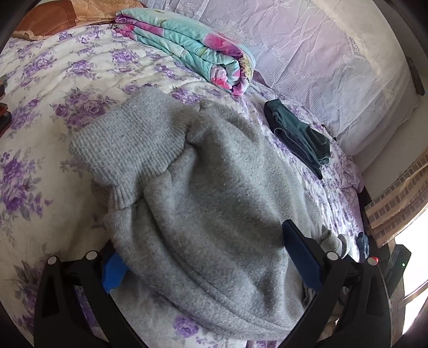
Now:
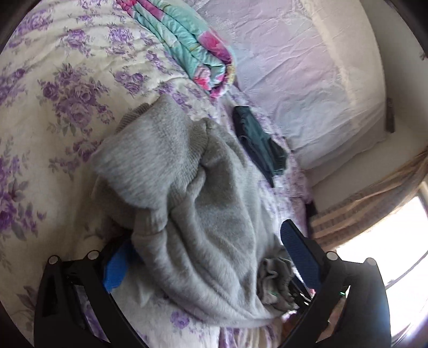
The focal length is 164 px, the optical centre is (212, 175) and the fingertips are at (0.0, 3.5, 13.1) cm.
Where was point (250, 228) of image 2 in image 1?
[270, 214]
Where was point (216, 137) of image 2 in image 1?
[209, 113]
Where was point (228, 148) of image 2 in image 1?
[220, 121]
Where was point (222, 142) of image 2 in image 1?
[214, 116]
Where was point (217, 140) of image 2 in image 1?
[205, 114]
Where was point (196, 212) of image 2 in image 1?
[181, 194]
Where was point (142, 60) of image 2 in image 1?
[151, 72]
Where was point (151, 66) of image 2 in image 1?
[161, 76]
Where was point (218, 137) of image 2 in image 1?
[214, 114]
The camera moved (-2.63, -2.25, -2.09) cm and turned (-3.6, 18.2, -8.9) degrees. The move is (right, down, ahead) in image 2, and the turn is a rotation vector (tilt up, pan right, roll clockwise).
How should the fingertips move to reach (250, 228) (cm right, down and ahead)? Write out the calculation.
In image 1: (270, 214)
Lens distortion: small
Without the rotation = (270, 214) rotated by (3.6, -18.2, 8.9) degrees = (210, 206)
Shift in x = 210 − 250 = -40 px
Pixels from centre = 210 − 212 = -2 px
Depth = (focal length × move right − pixels from centre × move ahead) ÷ shift = (164 × (-2.63) − (-2) × (-2.09)) ÷ (-40) = (-431.32 − 4.18) ÷ (-40) = -435.5 ÷ (-40) = 10.9 cm
Right of the camera ≈ 2.7 cm
Down from the camera ≈ 3.7 cm
From the fingertips = (right, down, depth) − fingertips = (2.7, 3.7, 10.9) − (0.0, 3.5, 13.1) = (2.7, 0.2, -2.2) cm
Between the fingers? maybe
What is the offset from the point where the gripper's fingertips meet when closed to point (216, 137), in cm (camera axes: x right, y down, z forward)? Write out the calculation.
In image 1: (209, 113)
Lens distortion: small
Without the rotation = (209, 113) rotated by (3.6, -18.2, 8.9) degrees = (166, 94)
Shift in x = 166 − 216 = -50 px
Pixels from centre = 166 − 212 = -46 px
Depth = (focal length × move right − pixels from centre × move ahead) ÷ shift = (164 × (-2.63) − (-46) × (-2.09)) ÷ (-50) = (-431.32 − 96.14) ÷ (-50) = -527.46 ÷ (-50) = 10.5 cm
Right of the camera = (x − centre x) × depth ÷ focal length = (216 − 212) × 10.5 ÷ 164 = 0.3 cm
Down from the camera = (y − centre y) × depth ÷ focal length = (137 − 175) × 10.5 ÷ 164 = -2.4 cm
From the fingertips = (right, down, depth) − fingertips = (0.3, -2.4, 10.5) − (0.0, 3.5, 13.1) = (0.3, -5.9, -2.6) cm
Between the fingers? no
